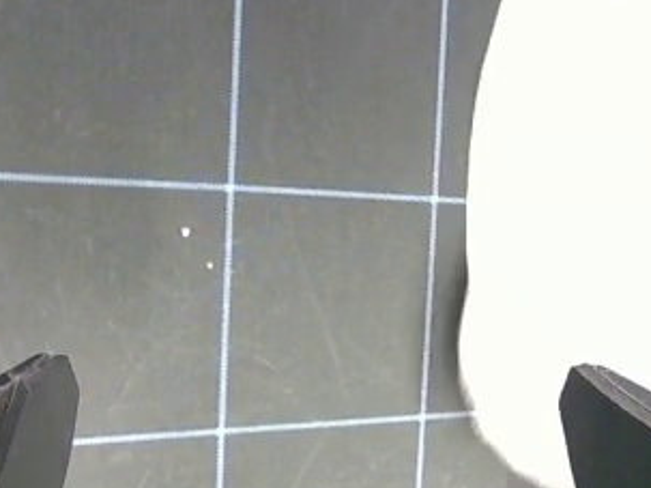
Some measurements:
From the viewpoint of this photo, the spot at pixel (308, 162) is 38.6cm away.
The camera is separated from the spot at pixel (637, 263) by 46.5cm.
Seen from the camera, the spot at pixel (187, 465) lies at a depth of 36.9cm.
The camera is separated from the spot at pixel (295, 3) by 38.0cm.
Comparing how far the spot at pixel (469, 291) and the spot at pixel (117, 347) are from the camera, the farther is the spot at pixel (469, 291).
